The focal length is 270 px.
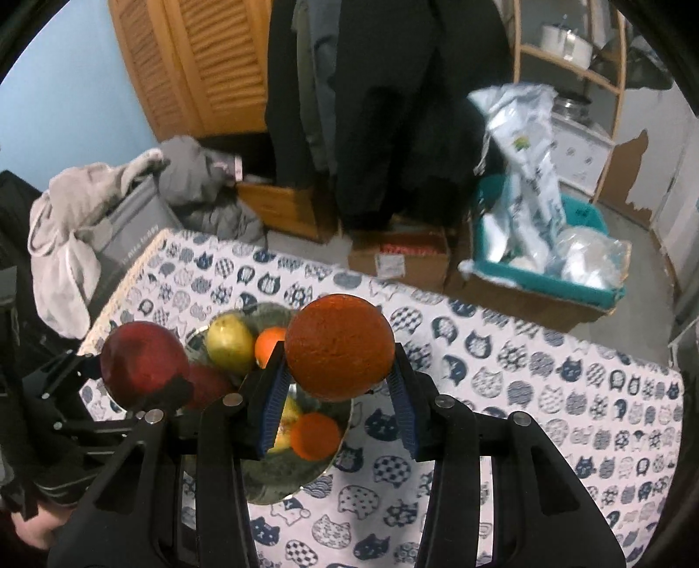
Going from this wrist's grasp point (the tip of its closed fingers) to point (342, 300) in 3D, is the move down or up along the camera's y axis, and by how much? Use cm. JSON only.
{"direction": "up", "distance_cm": 3.0}

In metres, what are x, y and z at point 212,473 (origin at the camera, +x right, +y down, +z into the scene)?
(-0.028, 0.043, 0.045)

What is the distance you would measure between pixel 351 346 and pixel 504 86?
0.460 metres

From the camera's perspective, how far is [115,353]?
0.126 metres

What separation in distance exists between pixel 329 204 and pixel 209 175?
0.398 meters

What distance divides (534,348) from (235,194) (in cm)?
99.0

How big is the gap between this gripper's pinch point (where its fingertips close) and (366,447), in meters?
0.177

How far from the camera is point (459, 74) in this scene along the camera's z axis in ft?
1.069

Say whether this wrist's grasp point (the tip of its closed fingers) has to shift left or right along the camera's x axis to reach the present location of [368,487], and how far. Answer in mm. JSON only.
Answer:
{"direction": "right", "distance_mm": 30}

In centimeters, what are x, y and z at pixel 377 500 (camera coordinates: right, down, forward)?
(3.9, 21.7, 20.2)

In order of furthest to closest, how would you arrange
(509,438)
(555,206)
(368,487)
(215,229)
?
1. (215,229)
2. (555,206)
3. (368,487)
4. (509,438)

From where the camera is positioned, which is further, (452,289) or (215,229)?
(215,229)

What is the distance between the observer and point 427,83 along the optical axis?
365mm

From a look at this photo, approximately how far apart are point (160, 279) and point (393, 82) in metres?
0.546

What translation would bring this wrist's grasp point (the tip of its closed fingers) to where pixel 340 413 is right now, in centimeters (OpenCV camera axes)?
(0.2, 9.2, 11.5)

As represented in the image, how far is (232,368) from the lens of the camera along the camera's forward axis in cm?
30.2

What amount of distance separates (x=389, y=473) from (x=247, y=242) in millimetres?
867

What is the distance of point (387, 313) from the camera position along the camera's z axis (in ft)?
1.122

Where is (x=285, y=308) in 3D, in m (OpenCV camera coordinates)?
(-0.069, 0.034, 0.349)

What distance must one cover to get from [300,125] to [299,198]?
0.309m

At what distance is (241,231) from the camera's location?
908mm

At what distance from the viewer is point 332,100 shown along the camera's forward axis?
40.8 centimetres

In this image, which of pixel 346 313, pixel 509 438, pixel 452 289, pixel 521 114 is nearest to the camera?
pixel 509 438

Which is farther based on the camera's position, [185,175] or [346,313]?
[185,175]

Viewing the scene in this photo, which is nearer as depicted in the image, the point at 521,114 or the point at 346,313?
the point at 346,313

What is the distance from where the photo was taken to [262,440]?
2.47 inches

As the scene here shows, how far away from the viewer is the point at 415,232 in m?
0.752
